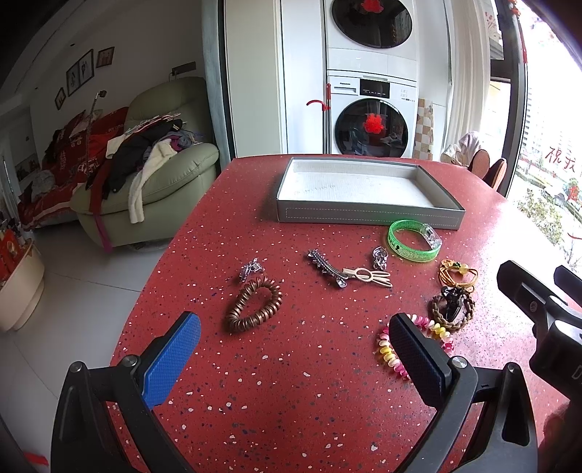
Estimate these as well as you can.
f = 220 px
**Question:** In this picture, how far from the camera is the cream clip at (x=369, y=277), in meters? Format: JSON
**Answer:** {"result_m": 0.224}

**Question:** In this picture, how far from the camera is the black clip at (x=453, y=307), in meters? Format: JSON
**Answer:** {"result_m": 0.174}

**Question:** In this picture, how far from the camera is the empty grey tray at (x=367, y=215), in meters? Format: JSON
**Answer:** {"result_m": 0.291}

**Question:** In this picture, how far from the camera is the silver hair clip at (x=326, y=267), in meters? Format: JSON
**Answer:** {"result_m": 0.233}

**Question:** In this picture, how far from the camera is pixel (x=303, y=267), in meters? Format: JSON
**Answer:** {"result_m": 0.245}

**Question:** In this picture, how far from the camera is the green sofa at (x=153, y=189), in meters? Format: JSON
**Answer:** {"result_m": 0.868}

